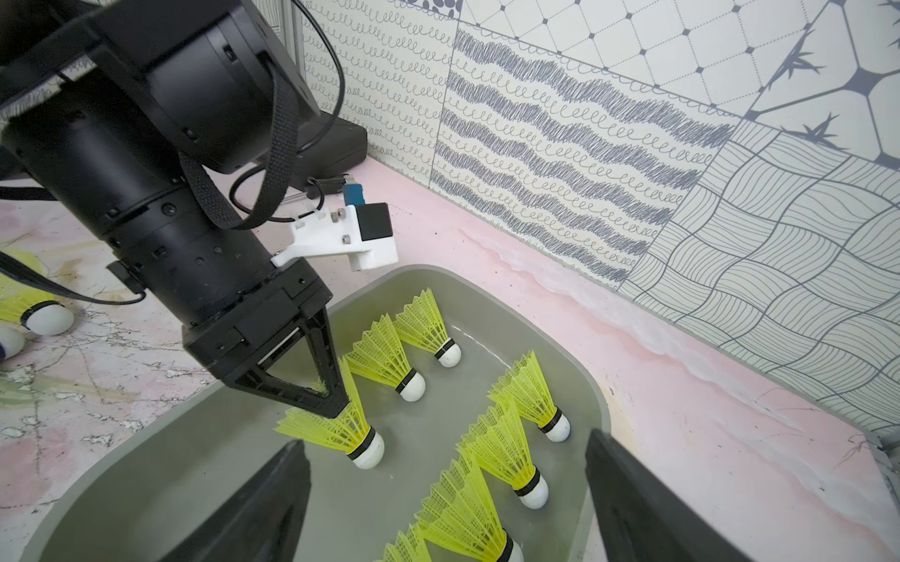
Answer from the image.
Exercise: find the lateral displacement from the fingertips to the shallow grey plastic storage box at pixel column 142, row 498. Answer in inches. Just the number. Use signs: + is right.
-7.9
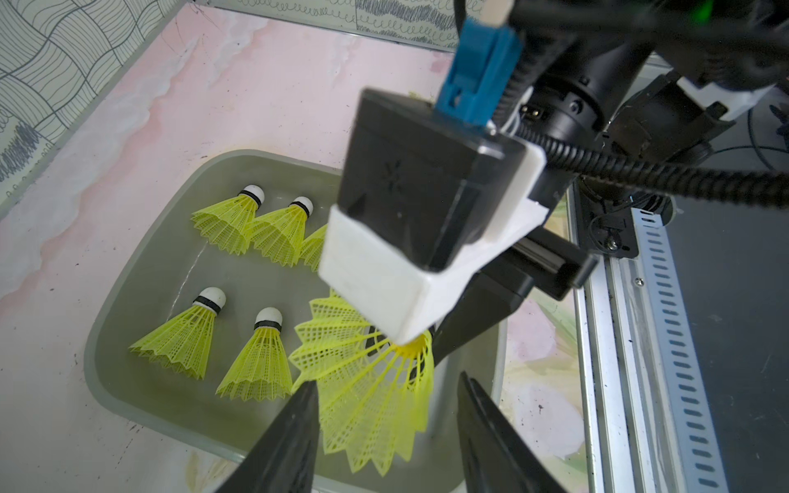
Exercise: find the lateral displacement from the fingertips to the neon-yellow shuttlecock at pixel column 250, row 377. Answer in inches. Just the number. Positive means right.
-4.5
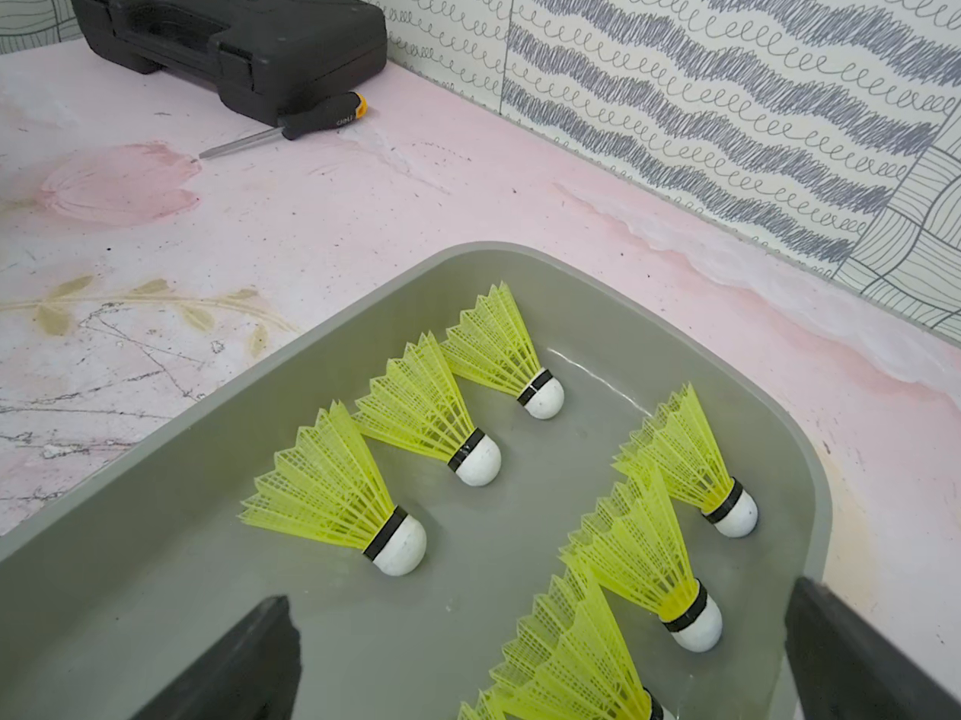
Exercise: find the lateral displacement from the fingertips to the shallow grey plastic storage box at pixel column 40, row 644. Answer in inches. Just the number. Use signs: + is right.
-7.7
